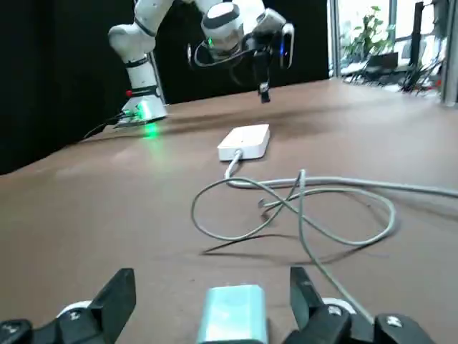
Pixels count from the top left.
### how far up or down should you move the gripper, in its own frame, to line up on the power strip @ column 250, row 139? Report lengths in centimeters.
For the arm to point straight at the power strip @ column 250, row 139, its up/down shift in the gripper's frame is 8 cm up.

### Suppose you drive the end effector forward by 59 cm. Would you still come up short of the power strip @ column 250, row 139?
No.

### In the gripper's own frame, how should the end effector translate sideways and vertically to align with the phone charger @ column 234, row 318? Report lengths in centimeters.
The gripper should go 1 cm right and 4 cm down.

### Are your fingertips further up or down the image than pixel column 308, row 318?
The fingertips are further up in the image.

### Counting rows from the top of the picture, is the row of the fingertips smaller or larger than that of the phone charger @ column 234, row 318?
The row number is smaller for the fingertips.

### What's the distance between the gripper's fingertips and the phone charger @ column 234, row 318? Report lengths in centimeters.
The phone charger @ column 234, row 318 is 4 cm away.

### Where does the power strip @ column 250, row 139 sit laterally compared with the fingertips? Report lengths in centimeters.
5 cm right.

